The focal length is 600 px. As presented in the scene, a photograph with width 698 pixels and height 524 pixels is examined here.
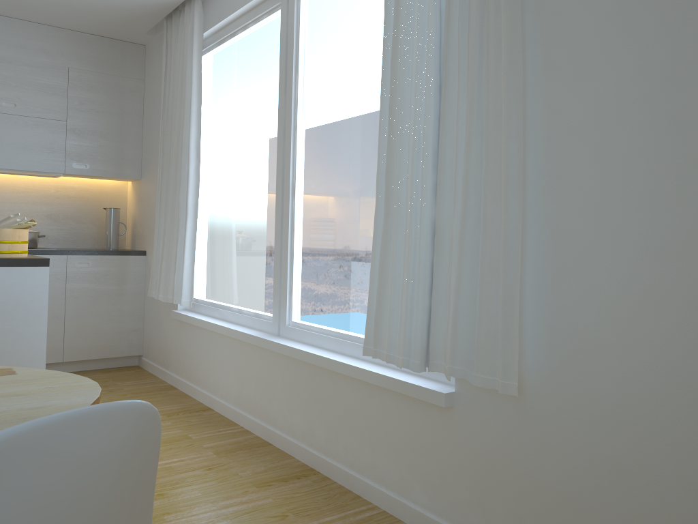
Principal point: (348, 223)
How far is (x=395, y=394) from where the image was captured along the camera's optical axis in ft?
7.83

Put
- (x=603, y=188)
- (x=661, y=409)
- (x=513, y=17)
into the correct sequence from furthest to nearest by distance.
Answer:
(x=513, y=17), (x=603, y=188), (x=661, y=409)

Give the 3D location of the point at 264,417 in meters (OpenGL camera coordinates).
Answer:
(-0.45, -1.04, -3.24)

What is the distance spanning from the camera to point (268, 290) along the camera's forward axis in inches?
136

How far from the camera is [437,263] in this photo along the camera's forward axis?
210 centimetres

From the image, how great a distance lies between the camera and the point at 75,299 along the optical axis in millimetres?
4637

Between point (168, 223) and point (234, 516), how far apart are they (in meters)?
2.35

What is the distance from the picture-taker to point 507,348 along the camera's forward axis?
1846mm

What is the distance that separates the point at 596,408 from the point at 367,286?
3.97 ft

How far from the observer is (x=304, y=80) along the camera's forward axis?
3213 mm

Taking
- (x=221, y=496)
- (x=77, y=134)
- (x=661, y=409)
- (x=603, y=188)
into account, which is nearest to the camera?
(x=661, y=409)

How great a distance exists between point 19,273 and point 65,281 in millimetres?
1888

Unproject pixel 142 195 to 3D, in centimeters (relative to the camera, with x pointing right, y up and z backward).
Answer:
(-174, 24, -508)

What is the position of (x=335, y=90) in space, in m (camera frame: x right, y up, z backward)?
(-0.07, 0.66, -2.97)

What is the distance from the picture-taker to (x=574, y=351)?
5.75 ft

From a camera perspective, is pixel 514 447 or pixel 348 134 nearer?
pixel 514 447

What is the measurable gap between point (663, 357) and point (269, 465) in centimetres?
193

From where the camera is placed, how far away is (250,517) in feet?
7.58

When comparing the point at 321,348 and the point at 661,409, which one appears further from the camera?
the point at 321,348

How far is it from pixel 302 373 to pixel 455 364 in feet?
3.87

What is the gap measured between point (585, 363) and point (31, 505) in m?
1.53

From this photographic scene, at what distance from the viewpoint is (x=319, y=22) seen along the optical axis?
3112 mm

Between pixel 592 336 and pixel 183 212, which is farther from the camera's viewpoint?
pixel 183 212
